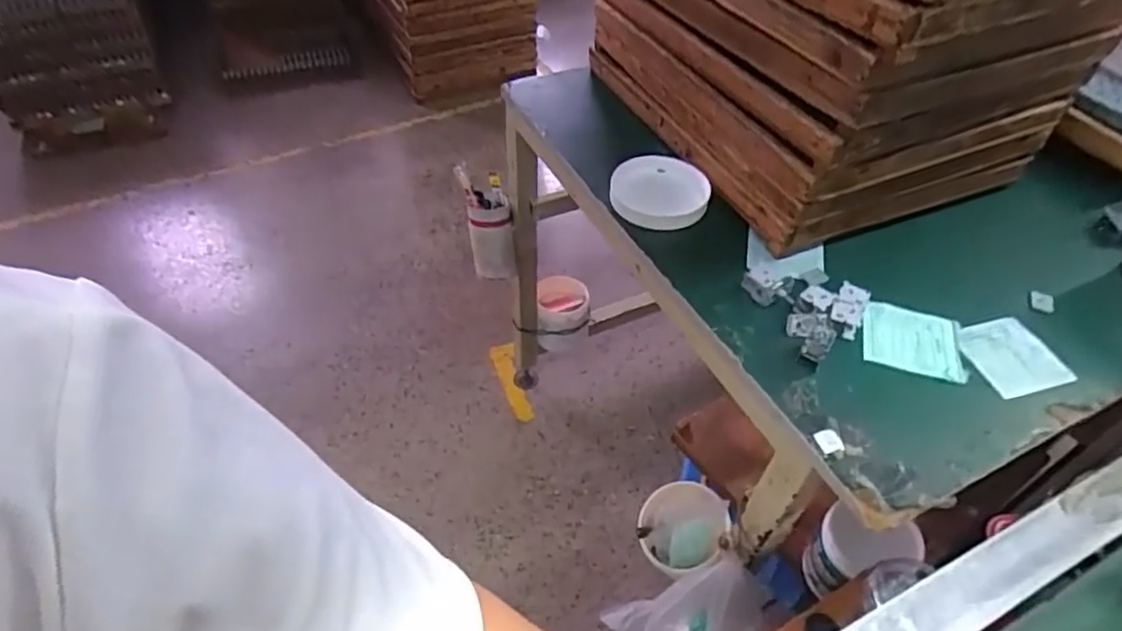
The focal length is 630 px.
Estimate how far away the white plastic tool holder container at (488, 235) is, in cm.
120.2
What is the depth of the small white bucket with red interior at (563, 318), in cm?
141.2
